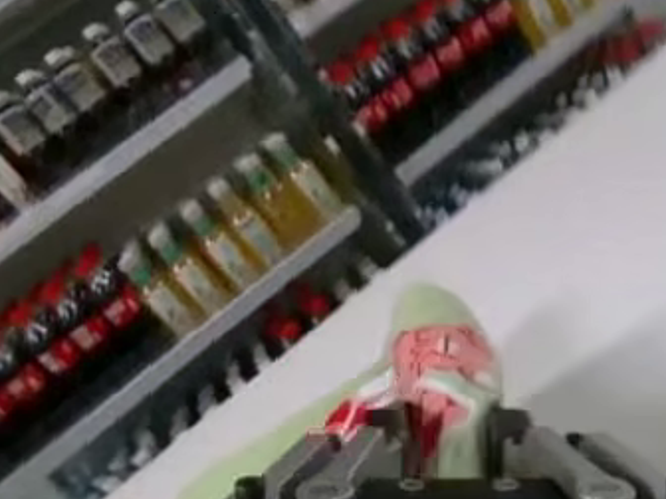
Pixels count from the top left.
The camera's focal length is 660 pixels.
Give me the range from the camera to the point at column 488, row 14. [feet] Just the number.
4.4

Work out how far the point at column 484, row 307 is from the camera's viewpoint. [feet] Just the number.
1.5

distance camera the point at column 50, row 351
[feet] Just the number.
4.1

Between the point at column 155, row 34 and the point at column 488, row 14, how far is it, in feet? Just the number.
2.2

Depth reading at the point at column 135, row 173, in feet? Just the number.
5.0

